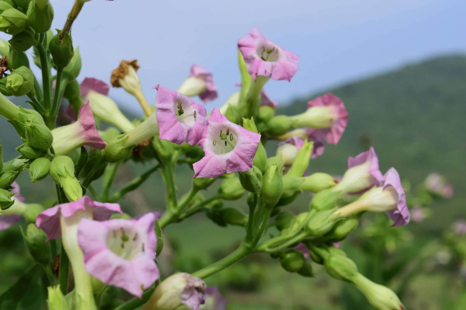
the small round bud at <272, 186>/the green flower bud at <65, 177> farther from lens: The small round bud
depth of point <33, 139>: 0.234m
Euclidean distance the small round bud at <272, 186> to the white flower throat at <125, 243>: 0.082m
which farther the white flower throat at <125, 243> or point <11, 168>: Point <11, 168>
point <319, 210> depth (from camera): 0.292m
distance camera to point <38, 1>: 0.246m
estimated 3D distance, the green flower bud at <65, 177> to point <38, 1>: 0.070m
spatial distance point <11, 168> to point <319, 210>: 0.135m
